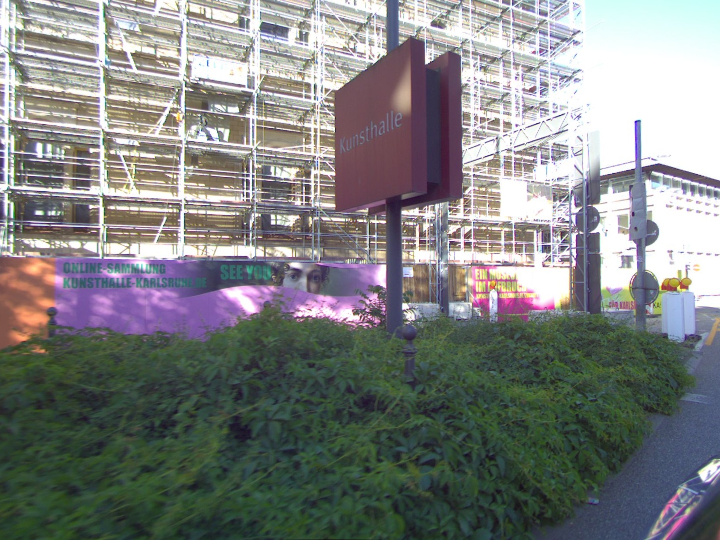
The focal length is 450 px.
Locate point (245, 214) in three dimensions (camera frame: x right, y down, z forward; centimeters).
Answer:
(-496, -231, 1899)

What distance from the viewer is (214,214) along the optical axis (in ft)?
58.8

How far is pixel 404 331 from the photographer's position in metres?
7.02

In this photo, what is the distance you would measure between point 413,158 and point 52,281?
883 cm

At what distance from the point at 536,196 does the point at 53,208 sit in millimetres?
20930

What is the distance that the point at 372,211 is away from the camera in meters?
5.53

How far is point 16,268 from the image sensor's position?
895 centimetres

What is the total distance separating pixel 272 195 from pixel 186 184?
146 inches

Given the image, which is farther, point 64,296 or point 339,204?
point 64,296

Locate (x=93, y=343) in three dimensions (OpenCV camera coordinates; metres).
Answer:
(-5.93, 1.58, 9.62)

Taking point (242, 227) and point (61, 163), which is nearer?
point (61, 163)

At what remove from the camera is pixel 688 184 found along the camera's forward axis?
4662 cm

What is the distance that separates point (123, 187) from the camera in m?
16.4

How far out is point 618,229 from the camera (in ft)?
136

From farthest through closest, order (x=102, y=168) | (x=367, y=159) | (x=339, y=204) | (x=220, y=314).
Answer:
(x=102, y=168)
(x=220, y=314)
(x=339, y=204)
(x=367, y=159)

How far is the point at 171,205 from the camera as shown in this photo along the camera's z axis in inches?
654

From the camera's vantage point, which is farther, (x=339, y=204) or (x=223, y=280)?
(x=223, y=280)

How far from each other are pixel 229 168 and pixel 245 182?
996 millimetres

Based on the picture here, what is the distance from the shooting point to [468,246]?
23.5m

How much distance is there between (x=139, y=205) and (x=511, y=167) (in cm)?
1938

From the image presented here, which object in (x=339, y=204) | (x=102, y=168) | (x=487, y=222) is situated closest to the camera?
(x=339, y=204)

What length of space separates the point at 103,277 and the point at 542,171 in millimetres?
20924

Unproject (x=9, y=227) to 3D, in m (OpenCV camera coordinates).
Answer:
(-12.07, -1.41, 14.71)
